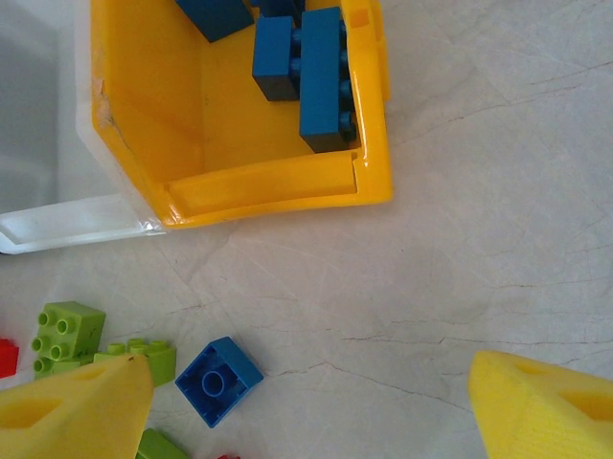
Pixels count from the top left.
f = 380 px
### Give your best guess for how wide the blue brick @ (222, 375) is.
0.036 m

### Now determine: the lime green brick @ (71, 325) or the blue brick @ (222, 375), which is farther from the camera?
The lime green brick

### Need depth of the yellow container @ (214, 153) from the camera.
0.228 m

